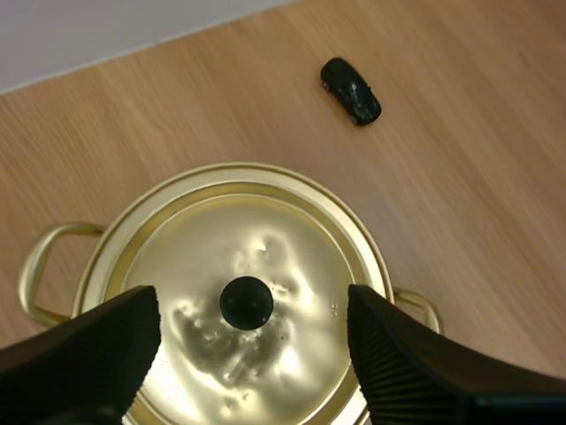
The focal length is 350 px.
The object referred to as the car is roughly seven centimetres long.
The car has a width of three centimetres.
Along the camera's viewing axis, the car is thirty-one centimetres out.
In this image, the depth of the lid is roughly twenty centimetres.
